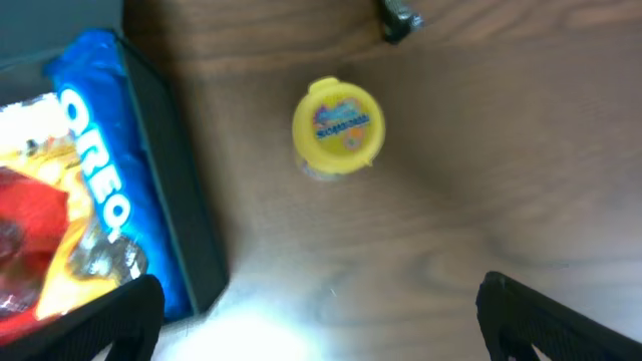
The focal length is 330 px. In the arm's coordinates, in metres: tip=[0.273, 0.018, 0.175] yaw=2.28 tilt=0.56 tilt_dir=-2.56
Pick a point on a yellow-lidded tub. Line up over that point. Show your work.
Yellow-lidded tub: pixel (337, 124)
Where the gripper would land: (301, 247)
Error right in the picture ≈ 0.017 m
Error up in the picture ≈ 0.079 m
Picture right, in the arm's axes = (cos(yaw), sin(yaw)) = (cos(2.28), sin(2.28)) = (-0.651, 0.759)
Picture up, in the arm's axes = (-sin(yaw), cos(yaw)) = (-0.759, -0.651)
Move = error right · picture right + error up · picture up = 0.017 · (-0.651, 0.759) + 0.079 · (-0.759, -0.651) = (-0.071, -0.039) m
Goal = tip + move = (0.273, 0.018) + (-0.071, -0.039) = (0.202, -0.021) m
Distance to move = √((-0.071)² + (-0.039)²) = 0.081 m
Lined up already (within 0.02 m)? 0.081 ≥ 0.02, so no
